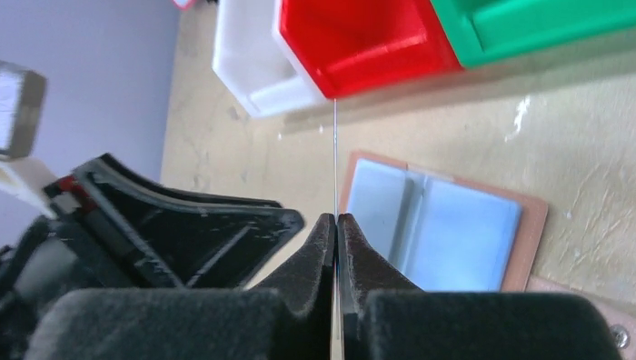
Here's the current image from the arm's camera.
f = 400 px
1. The surface at (179, 60) is how far from the camera?
A) 41cm
B) 72cm
C) 129cm
B
2. The surface at (280, 140) or the surface at (248, 237), which one's closer?
A) the surface at (248, 237)
B) the surface at (280, 140)
A
3. What is the direct line distance between the surface at (248, 237) and the surface at (491, 178)?
A) 7cm
B) 15cm
C) 10cm
D) 5cm
B
4. Please tell me the depth of the surface at (491, 178) as seen from the camera.
A) 37cm
B) 23cm
C) 14cm
B
5. Find the depth of the surface at (544, 33).
A) 30cm
B) 11cm
C) 6cm
D) 18cm
D
6. Report the depth value at the surface at (431, 38).
A) 10cm
B) 5cm
C) 22cm
C
7. How far away does the surface at (130, 209) sit from the point where this was shot?
A) 20cm
B) 43cm
A
